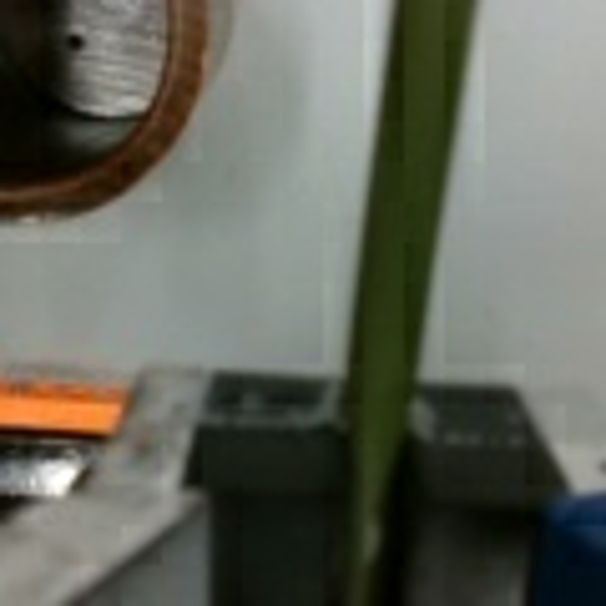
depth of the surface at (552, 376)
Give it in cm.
Roughly 36.5 centimetres.
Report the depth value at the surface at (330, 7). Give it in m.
Roughly 0.299 metres.
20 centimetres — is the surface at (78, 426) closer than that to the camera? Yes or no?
No.
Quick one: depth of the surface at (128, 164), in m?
Roughly 0.167 metres.
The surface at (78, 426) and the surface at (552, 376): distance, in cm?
Roughly 22.0 centimetres.
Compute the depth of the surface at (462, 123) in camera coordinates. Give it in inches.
Roughly 12.5 inches.
